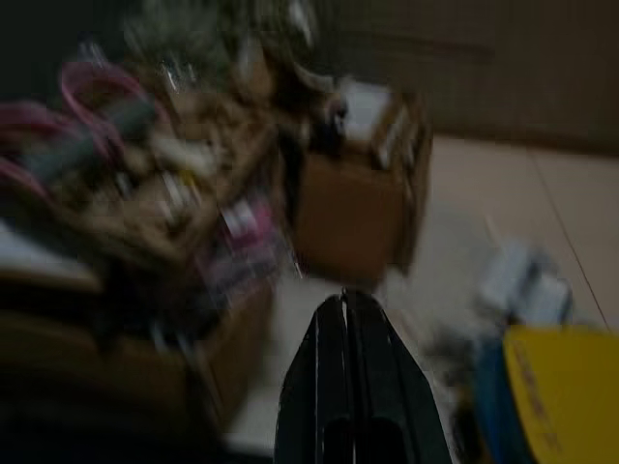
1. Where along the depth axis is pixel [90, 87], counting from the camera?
Pixel [90, 87] sits about 53.4 cm away.
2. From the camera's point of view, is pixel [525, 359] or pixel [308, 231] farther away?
Pixel [308, 231], by depth.
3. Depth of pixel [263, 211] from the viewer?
The camera is 57.3 cm from pixel [263, 211].
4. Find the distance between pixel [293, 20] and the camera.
It's about 86.7 cm away.
